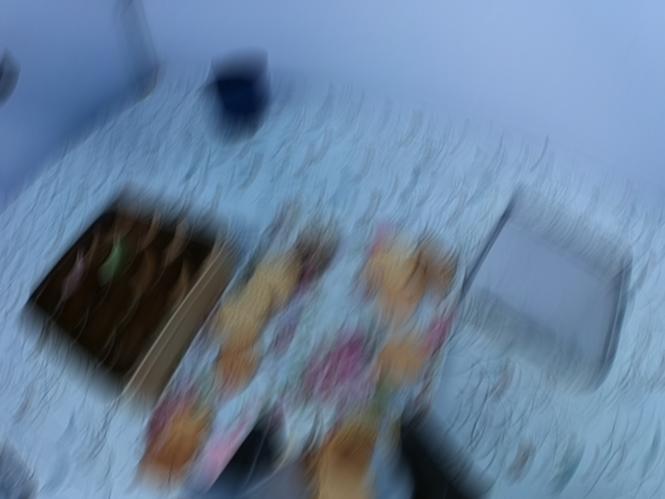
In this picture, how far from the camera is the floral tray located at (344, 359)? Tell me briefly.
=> 30.1 centimeters from the camera.
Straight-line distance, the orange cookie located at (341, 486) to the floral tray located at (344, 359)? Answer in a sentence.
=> It comes to 11.2 centimeters.
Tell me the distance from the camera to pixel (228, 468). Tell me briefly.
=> 6.7 centimeters.
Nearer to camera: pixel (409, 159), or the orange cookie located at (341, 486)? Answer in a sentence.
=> The orange cookie located at (341, 486) is nearer the lens.
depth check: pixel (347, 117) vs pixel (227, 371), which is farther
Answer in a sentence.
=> Pixel (347, 117) is more distant.
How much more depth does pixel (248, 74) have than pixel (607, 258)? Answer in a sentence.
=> My estimate is 16.8 centimeters.
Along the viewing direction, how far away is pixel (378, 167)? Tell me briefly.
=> Depth: 47.1 centimeters.
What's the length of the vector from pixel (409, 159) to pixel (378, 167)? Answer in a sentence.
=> The distance is about 5.0 centimeters.
